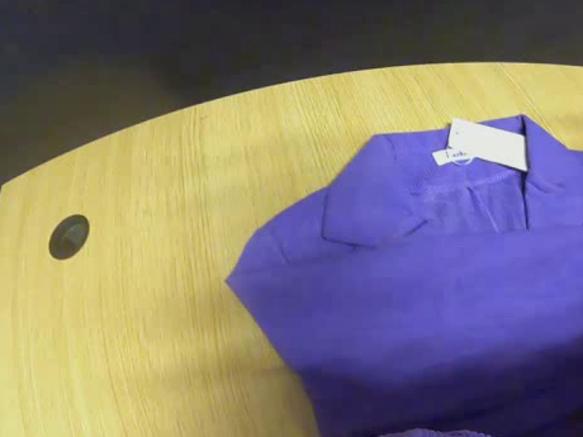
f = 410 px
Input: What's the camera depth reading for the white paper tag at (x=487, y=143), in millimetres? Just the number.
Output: 385
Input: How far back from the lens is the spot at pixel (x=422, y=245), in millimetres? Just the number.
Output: 331
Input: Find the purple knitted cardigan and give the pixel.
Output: (x=459, y=295)
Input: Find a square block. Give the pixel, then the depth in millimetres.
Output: Square block not visible
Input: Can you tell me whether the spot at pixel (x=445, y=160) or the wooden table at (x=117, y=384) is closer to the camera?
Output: wooden table at (x=117, y=384)
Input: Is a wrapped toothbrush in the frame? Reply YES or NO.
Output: NO
